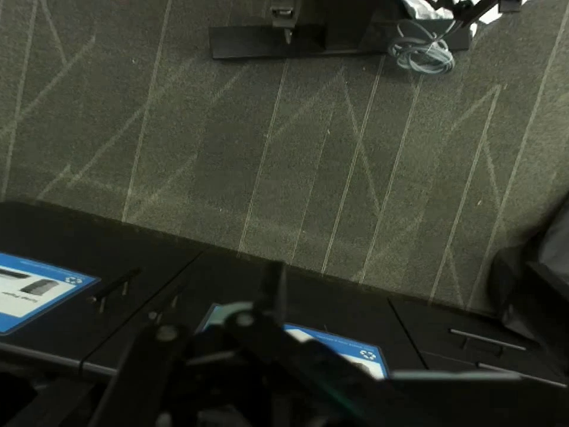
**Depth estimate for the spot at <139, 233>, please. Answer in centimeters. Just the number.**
103.5

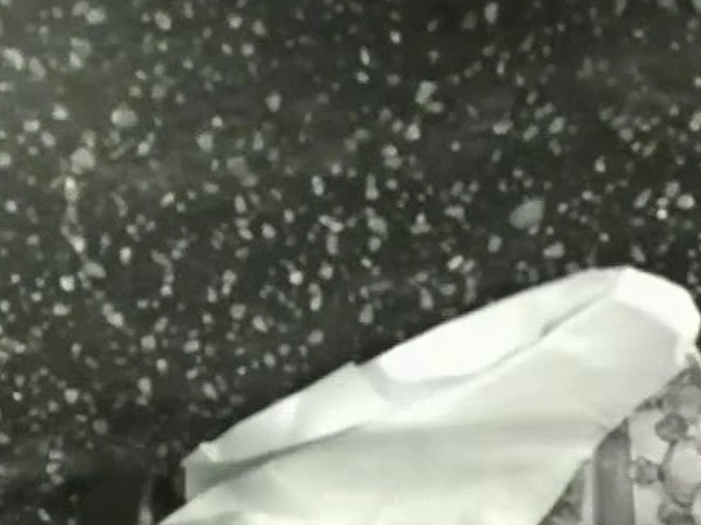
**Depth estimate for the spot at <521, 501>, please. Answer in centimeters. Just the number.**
17.3

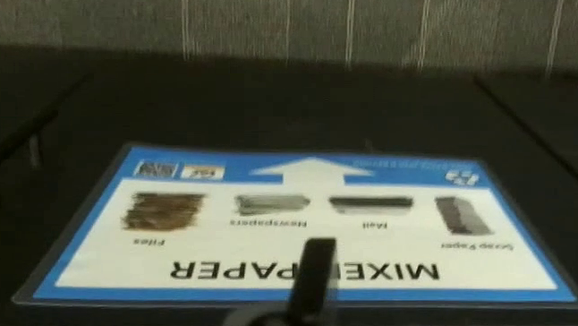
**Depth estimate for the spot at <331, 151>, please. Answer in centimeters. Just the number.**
55.2

